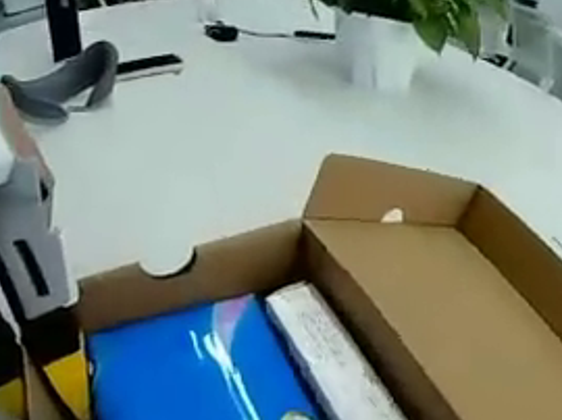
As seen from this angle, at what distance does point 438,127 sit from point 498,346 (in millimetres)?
461

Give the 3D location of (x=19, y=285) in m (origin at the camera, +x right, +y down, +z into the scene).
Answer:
(-0.105, 0.028, 0.153)

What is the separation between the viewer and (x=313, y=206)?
239mm

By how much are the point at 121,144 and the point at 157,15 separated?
34.85 inches

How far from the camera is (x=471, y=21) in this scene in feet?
1.977

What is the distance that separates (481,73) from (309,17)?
52.0cm

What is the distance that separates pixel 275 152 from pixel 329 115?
0.142 metres

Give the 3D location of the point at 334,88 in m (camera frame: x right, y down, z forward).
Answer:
(0.088, -0.198, 0.691)

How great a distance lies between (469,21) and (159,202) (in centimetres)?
54.6

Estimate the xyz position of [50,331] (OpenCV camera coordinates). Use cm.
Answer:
(-9.6, 4.9, 16.1)

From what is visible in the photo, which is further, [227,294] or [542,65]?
[542,65]

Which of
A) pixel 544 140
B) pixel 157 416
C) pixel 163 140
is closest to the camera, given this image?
pixel 157 416

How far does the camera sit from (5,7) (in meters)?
1.735

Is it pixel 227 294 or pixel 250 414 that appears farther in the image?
pixel 227 294

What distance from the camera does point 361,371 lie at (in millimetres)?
190

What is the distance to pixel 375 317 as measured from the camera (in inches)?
7.55

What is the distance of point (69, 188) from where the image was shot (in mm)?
413

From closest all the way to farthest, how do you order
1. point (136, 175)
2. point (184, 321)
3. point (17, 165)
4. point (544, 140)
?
point (17, 165) → point (184, 321) → point (136, 175) → point (544, 140)

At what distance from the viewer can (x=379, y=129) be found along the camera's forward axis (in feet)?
1.877

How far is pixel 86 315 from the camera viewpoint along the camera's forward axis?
195 mm

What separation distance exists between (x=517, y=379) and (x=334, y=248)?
11.7 cm

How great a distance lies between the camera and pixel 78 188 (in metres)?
0.414

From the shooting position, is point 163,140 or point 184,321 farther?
point 163,140
